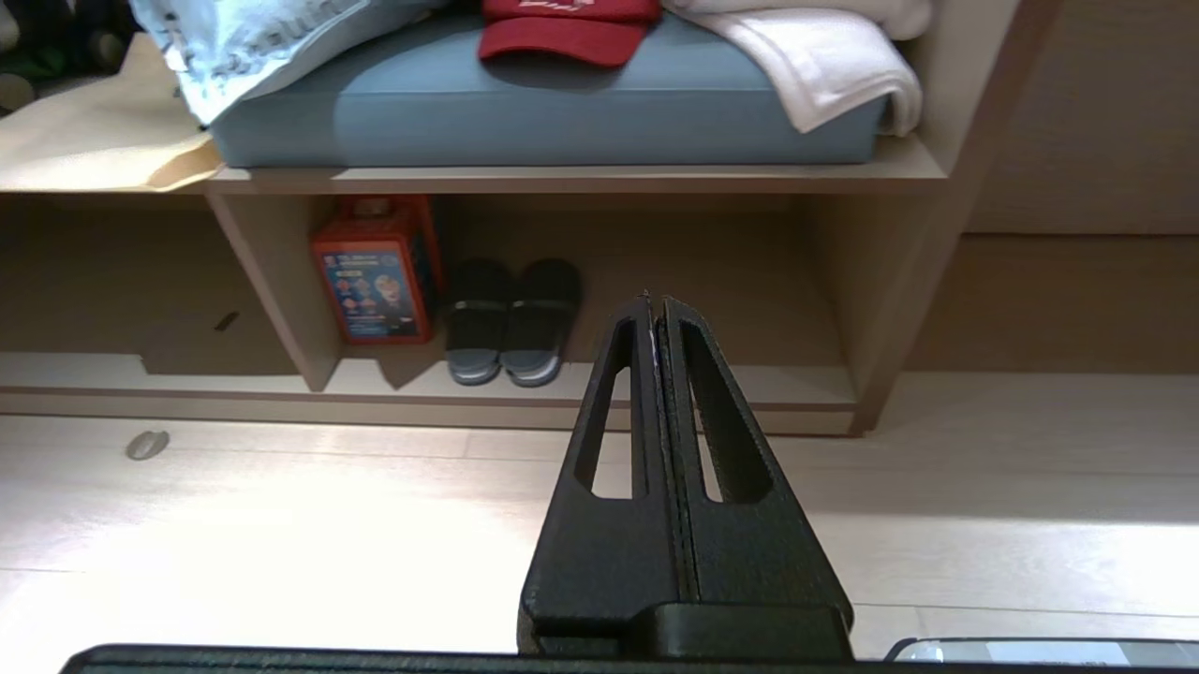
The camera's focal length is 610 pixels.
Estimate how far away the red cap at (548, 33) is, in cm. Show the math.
Real size ≈ 16.8 cm
Opposite edges: (483, 33), (644, 33)
Size in pixels = 644 - 483 = 161 px
Distance from the camera = focal length · real size / size in pixels = 610 · 16.8 / 161 = 63.7 cm
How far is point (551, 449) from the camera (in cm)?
90.9
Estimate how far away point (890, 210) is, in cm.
75.8
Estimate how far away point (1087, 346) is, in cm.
101.4
